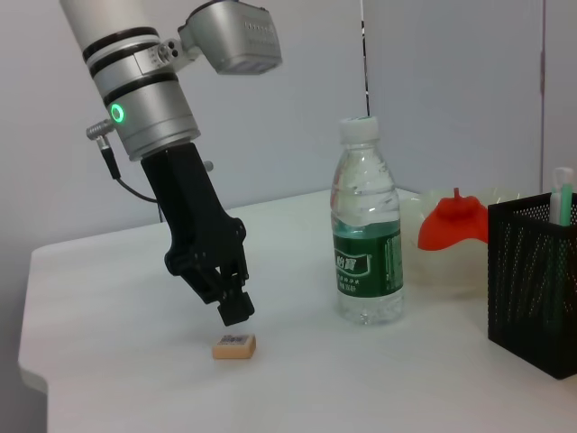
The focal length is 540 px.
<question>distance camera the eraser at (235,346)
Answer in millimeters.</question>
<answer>Looks like 438 mm.</answer>
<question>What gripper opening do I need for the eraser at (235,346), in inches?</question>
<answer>Somewhere near 0.8 in.</answer>
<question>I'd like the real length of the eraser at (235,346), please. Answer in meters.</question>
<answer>Roughly 0.034 m.</answer>
